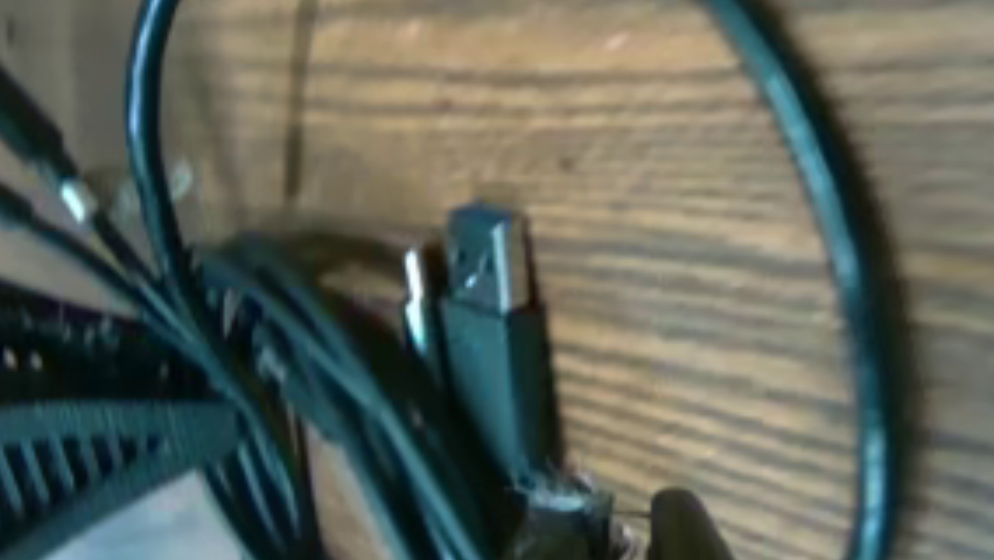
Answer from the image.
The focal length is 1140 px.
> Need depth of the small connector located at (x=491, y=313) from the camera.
Approximately 6 inches.
